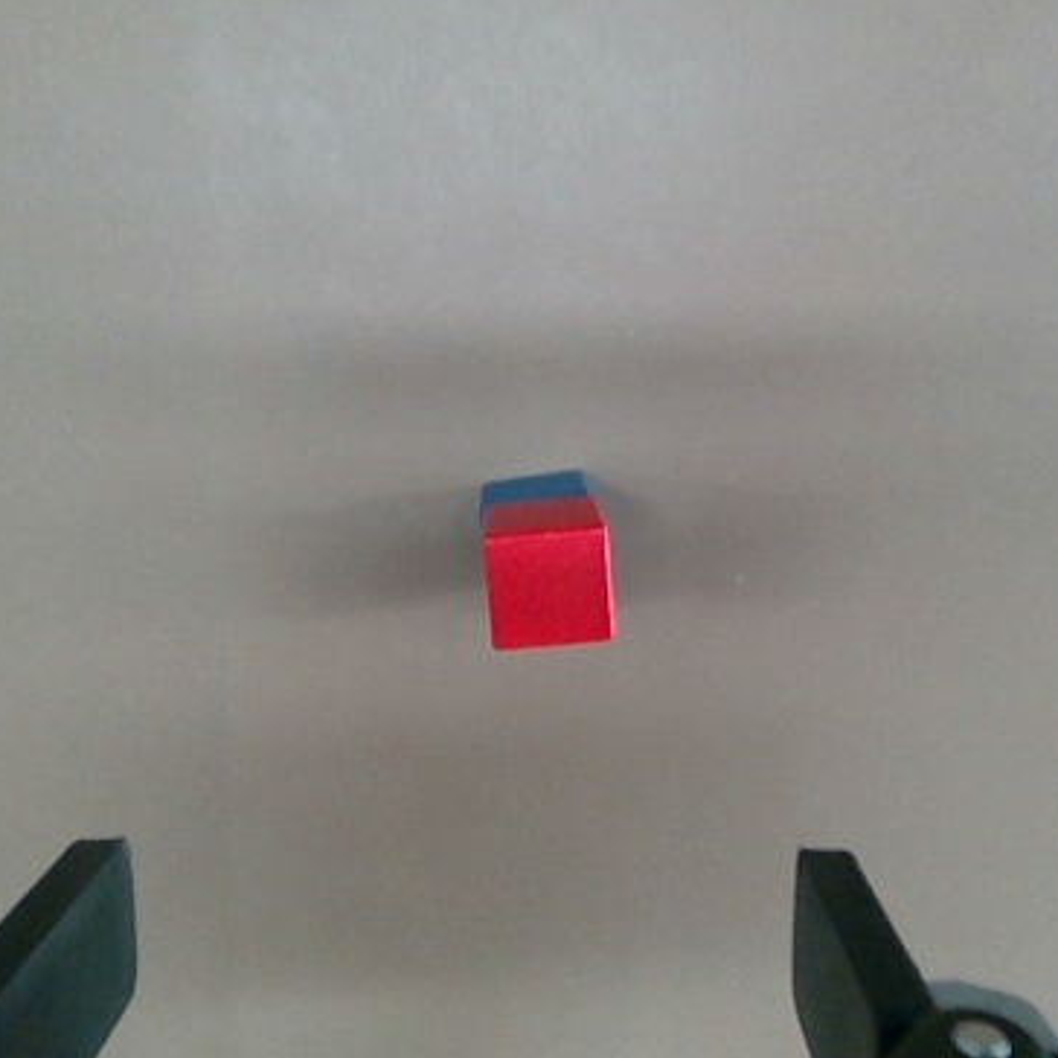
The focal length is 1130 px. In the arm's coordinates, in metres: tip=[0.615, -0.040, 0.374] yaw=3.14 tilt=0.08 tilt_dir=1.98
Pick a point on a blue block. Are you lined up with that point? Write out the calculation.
Blue block: at (536, 489)
Spot straight below the gripper: (490, 437)
Gap right in the picture ≈ 0.021 m
Gap up in the picture ≈ -0.020 m
Picture right, in the arm's axes = (cos(yaw), sin(yaw)) = (cos(3.14), sin(3.14)) = (-1.000, 0.002)
Picture up, in the arm's axes = (-sin(yaw), cos(yaw)) = (-0.002, -1.000)
Move = gap right × picture right + gap up × picture up = 0.021 × (-1.000, 0.002) + (-0.020) × (-0.002, -1.000) = (-0.021, 0.020) m
New position = tip + move = (0.615, -0.040) + (-0.021, 0.020) = (0.594, -0.020) m
Distance to move = √((-0.021)² + 0.020²) = 0.029 m
Lined up (within 0.02 m)? 0.029 ≥ 0.02, so no
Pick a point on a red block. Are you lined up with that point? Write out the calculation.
Red block: at (550, 568)
Spot straight below the gripper: (490, 437)
Gap right in the picture ≈ 0.024 m
Gap up in the picture ≈ -0.037 m
Picture right, in the arm's axes = (cos(yaw), sin(yaw)) = (cos(3.14), sin(3.14)) = (-1.000, 0.002)
Picture up, in the arm's axes = (-sin(yaw), cos(yaw)) = (-0.002, -1.000)
Move = gap right × picture right + gap up × picture up = 0.024 × (-1.000, 0.002) + (-0.037) × (-0.002, -1.000) = (-0.024, 0.037) m
New position = tip + move = (0.615, -0.040) + (-0.024, 0.037) = (0.591, -0.003) m
Distance to move = √((-0.024)² + 0.037²) = 0.044 m
Lined up (within 0.02 m)? 0.044 ≥ 0.02, so no
